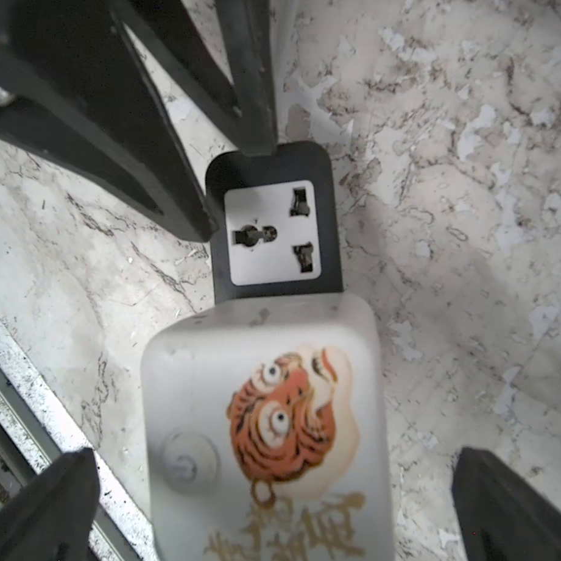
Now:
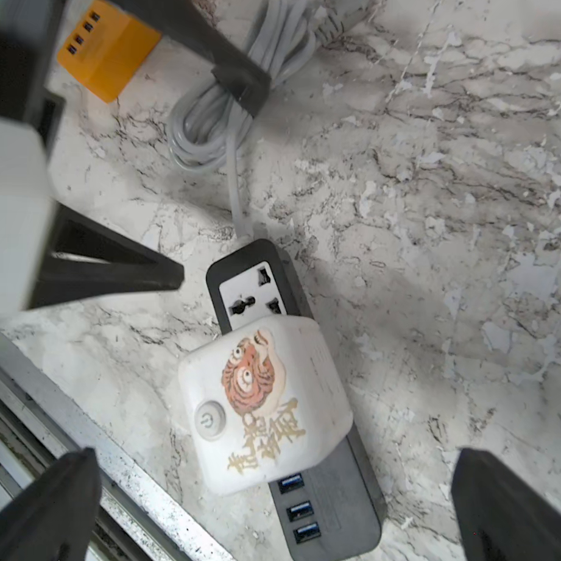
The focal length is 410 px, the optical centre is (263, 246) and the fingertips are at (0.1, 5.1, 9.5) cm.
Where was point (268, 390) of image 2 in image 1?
[314, 460]
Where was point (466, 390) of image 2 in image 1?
[514, 436]
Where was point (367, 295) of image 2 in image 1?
[428, 272]
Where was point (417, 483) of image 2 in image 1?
[412, 520]
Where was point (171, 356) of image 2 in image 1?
[122, 259]
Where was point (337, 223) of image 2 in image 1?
[418, 154]
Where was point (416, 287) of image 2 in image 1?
[500, 285]
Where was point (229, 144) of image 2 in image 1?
out of view
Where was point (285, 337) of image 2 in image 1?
[370, 381]
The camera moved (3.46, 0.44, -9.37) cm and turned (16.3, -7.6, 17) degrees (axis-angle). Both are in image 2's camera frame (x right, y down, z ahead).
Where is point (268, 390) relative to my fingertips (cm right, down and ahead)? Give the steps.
In image 1: (314, 460)
Lens distortion: small
Without the rotation = (314, 460) rotated by (-16.3, 7.6, -17) degrees = (486, 609)
Shift in y = 609 - 390 = 219 px
Pixels from centre = 609 - 246 = 363 px
Depth = (focal length · move down - pixels from centre · move ahead) / shift = (410 · 0.44 - 363 · (-9.37)) / 219 = (180.4 - (-3401.31)) / 219 = 3581.71 / 219 = 16.4 cm
Right of the camera ≈ 0.2 cm
Down from the camera ≈ 5.3 cm
Offset = (right, down, depth) - fingertips = (0.2, 5.3, 16.4) - (0.1, 5.1, 9.5) = (0.1, 0.2, 6.9) cm
If I closed now, would that point be between the fingertips? no
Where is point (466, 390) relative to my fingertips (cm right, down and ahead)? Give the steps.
In image 1: (514, 436)
Lens distortion: small
Without the rotation = (514, 436) rotated by (-16.3, 7.6, -17) degrees = (734, 512)
Shift in x = 734 - 466 = 268 px
Pixels from centre = 734 - 263 = 471 px
Depth = (focal length · move right - pixels from centre · move ahead) / shift = (410 · 3.46 - 471 · (-9.37)) / 268 = (1418.6 - (-4413.27)) / 268 = 5831.87 / 268 = 21.8 cm
Right of the camera ≈ 10.8 cm
Down from the camera ≈ 7.2 cm
Offset = (right, down, depth) - fingertips = (10.8, 7.2, 21.8) - (0.1, 5.1, 9.5) = (10.7, 2.1, 12.3) cm
If I closed now, would that point be between the fingertips? no
